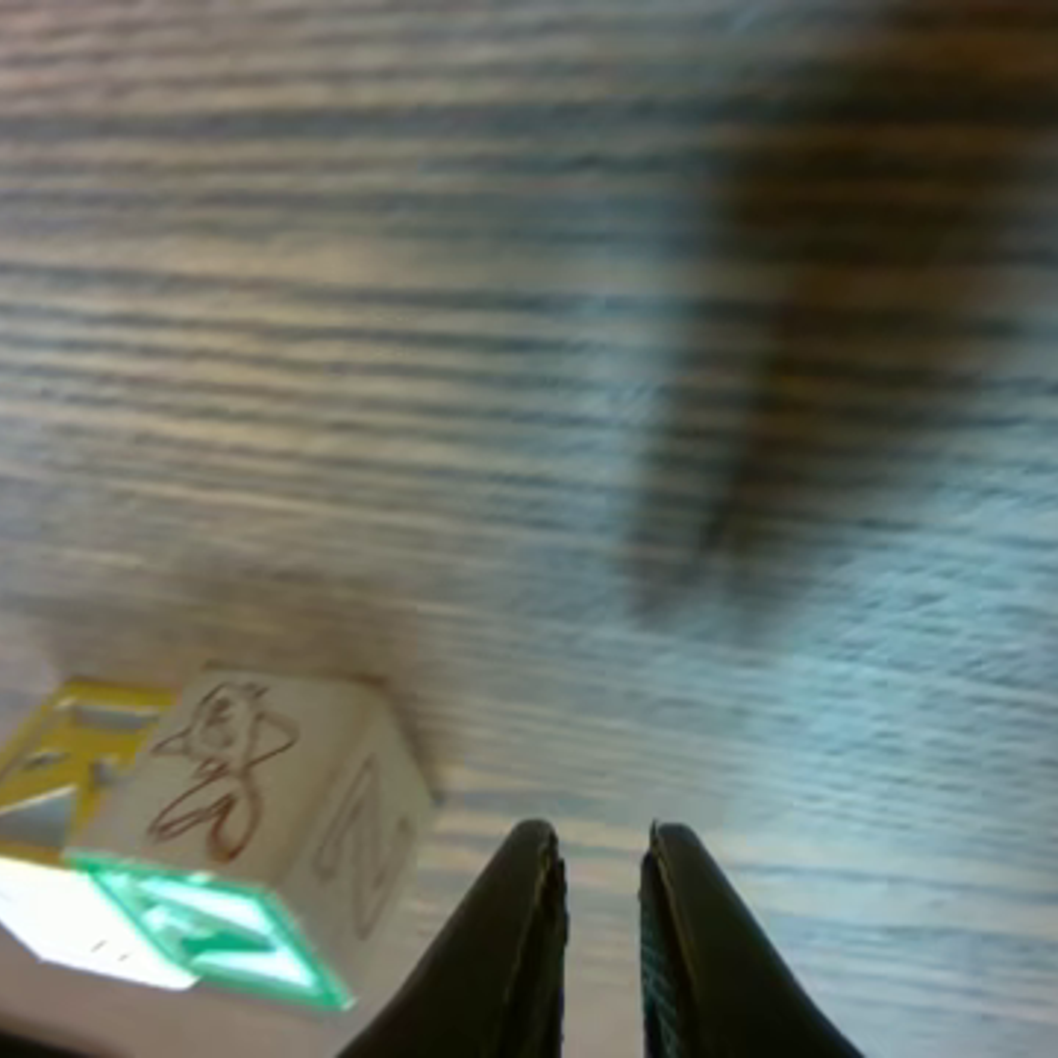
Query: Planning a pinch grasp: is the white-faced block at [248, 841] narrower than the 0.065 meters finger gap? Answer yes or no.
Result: Yes
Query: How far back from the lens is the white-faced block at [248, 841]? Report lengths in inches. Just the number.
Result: 4.3
